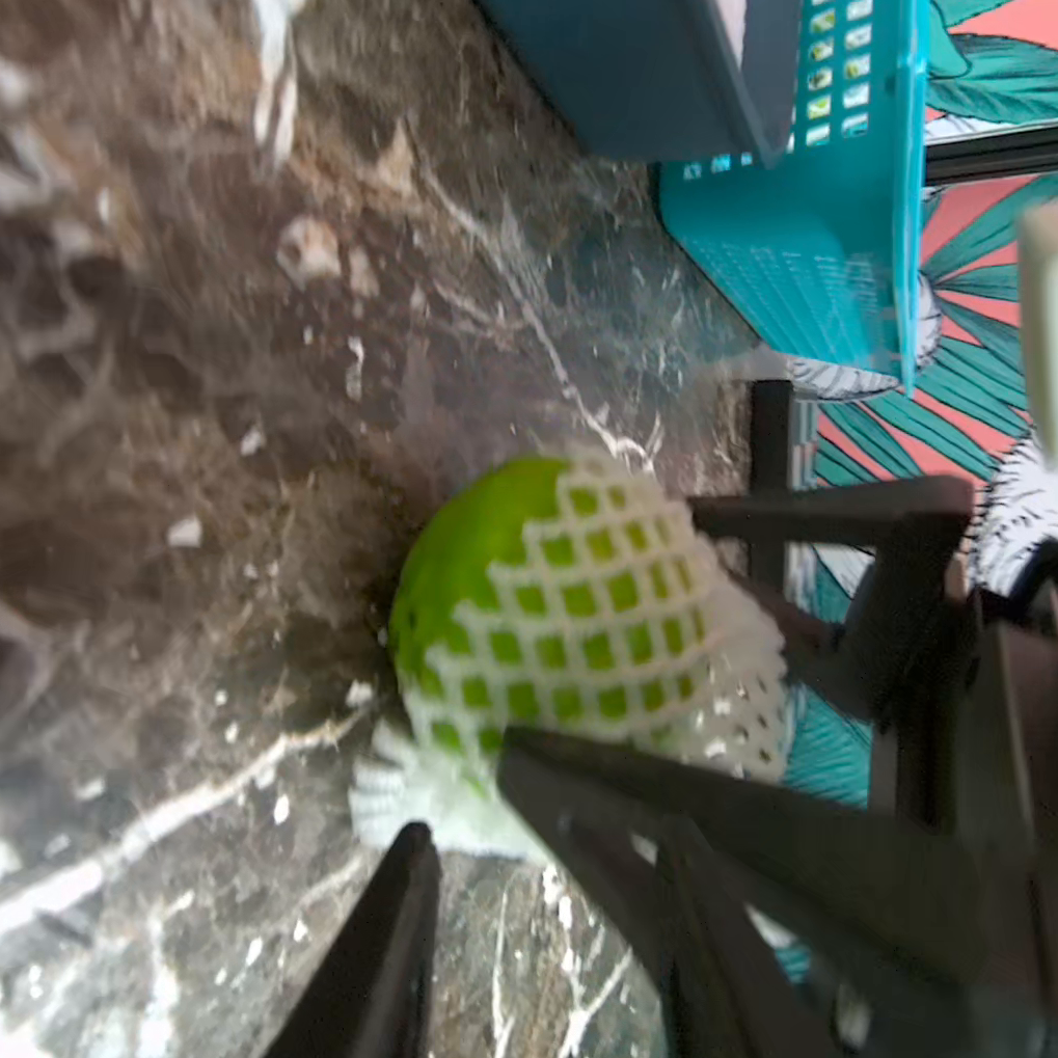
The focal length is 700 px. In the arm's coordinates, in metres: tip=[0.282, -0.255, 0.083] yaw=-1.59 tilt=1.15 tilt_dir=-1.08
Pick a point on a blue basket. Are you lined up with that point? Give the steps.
Blue basket: pixel (798, 233)
Spot straight below the gripper: (206, 756)
Offset right in the picture ≈ 0.218 m
Offset up in the picture ≈ 0.134 m
Picture right, in the arm's axes = (cos(yaw), sin(yaw)) = (cos(-1.59), sin(-1.59)) = (-0.019, -1.000)
Picture up, in the arm's axes = (-sin(yaw), cos(yaw)) = (1.000, -0.019)
Move = offset right · picture right + offset up · picture up = 0.218 · (-0.019, -1.000) + 0.134 · (1.000, -0.019) = (0.130, -0.221) m
New position = tip + move = (0.282, -0.255) + (0.130, -0.221) = (0.412, -0.476) m
Length of the move = √(0.130² + (-0.221)²) = 0.256 m
Lined up (within 0.02 m)? 0.256 ≥ 0.02, so no
